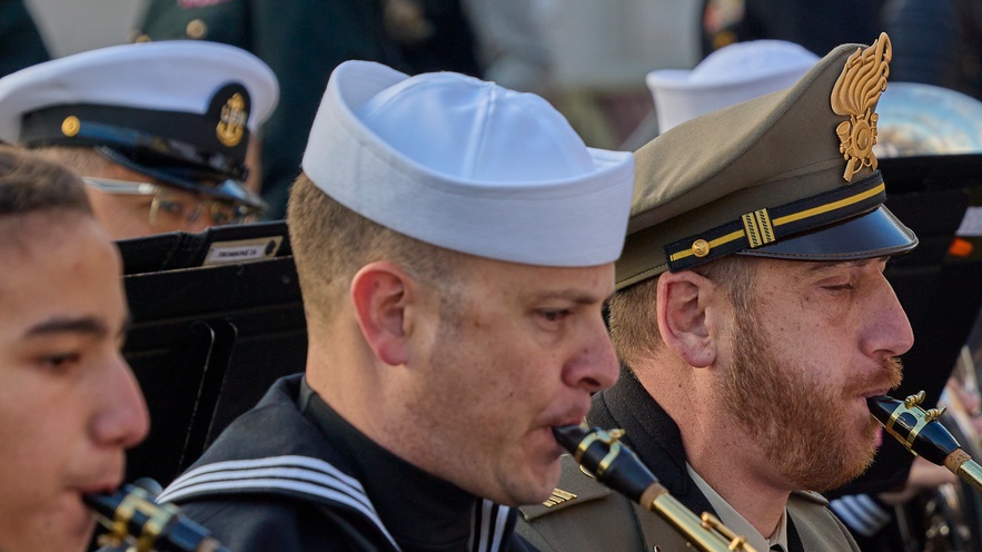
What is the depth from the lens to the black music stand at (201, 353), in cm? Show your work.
Opposite edges: (162, 235), (162, 485)
Real size across the line of sight ~ 34.8 cm
Apparent size = 485 - 235 = 250 px
Focal length ~ 4270 px
Distance = focal length * real size / apparent size = 4270 * 34.8 / 250 = 594.4 cm
